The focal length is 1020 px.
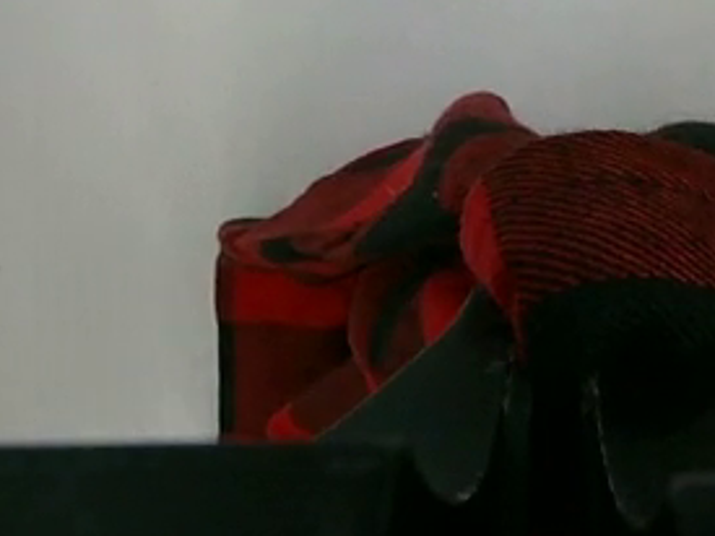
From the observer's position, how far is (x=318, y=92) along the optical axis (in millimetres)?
391

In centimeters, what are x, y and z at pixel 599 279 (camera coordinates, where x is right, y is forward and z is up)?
(2.5, 10.2, -0.1)

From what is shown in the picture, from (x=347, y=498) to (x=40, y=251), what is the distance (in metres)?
0.367

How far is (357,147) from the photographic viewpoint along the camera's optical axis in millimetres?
387

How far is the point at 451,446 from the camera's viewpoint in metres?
0.080

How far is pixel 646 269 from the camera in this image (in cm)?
10.4

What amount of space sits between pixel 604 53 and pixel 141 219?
0.185 meters

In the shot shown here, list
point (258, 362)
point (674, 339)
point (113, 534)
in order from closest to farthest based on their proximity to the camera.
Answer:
1. point (113, 534)
2. point (674, 339)
3. point (258, 362)

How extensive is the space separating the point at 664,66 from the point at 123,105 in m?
0.207

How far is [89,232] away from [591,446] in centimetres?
32.7

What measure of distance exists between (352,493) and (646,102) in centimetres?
37.3

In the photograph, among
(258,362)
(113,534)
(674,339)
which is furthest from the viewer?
(258,362)

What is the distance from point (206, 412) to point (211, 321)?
3.1 cm

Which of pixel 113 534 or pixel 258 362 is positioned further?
pixel 258 362

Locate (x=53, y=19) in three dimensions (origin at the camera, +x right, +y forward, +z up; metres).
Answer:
(-0.113, 0.399, 0.094)

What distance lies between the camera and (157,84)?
39.4cm

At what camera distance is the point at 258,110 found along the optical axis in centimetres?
39.1

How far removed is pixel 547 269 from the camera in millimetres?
103

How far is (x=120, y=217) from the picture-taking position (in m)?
0.387

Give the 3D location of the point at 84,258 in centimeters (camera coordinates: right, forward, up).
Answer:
(-9.5, 38.5, 0.4)

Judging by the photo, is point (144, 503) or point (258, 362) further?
point (258, 362)

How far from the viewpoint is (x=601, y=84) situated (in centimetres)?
38.6
